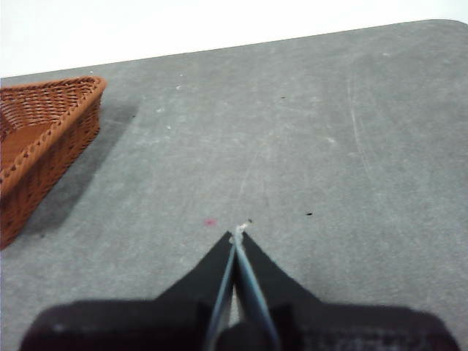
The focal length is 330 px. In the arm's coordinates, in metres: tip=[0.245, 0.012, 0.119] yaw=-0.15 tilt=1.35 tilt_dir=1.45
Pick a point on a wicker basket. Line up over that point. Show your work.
Wicker basket: pixel (44, 146)
Spot straight below the gripper: below the picture
Gap right in the picture ≈ -0.193 m
Gap up in the picture ≈ 0.181 m
Picture right, in the arm's axes = (cos(yaw), sin(yaw)) = (cos(-0.15), sin(-0.15)) = (0.989, -0.149)
Picture up, in the arm's axes = (-sin(yaw), cos(yaw)) = (0.149, 0.989)
Move = gap right × picture right + gap up × picture up = -0.193 × (0.989, -0.149) + 0.181 × (0.149, 0.989) = (-0.164, 0.208) m
New position = tip + move = (0.245, 0.012) + (-0.164, 0.208) = (0.081, 0.220) m
Distance to move = √((-0.164)² + 0.208²) = 0.265 m
Already lined up (within 0.02 m)? 0.265 ≥ 0.02, so no
